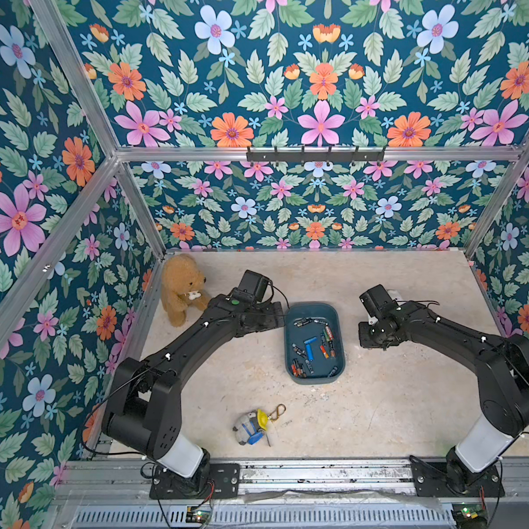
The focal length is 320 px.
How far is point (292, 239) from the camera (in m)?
1.233
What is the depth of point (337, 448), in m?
0.804
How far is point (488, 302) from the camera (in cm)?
113.6
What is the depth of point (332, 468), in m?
0.783
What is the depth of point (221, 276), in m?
1.164
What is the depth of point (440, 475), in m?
0.751
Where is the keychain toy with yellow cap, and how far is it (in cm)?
(250, 428), 78.7 cm
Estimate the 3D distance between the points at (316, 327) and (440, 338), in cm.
47.4
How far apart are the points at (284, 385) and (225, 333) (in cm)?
38.3
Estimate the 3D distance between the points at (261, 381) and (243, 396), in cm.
6.1
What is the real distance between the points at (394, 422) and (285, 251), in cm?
69.7
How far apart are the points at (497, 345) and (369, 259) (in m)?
0.724
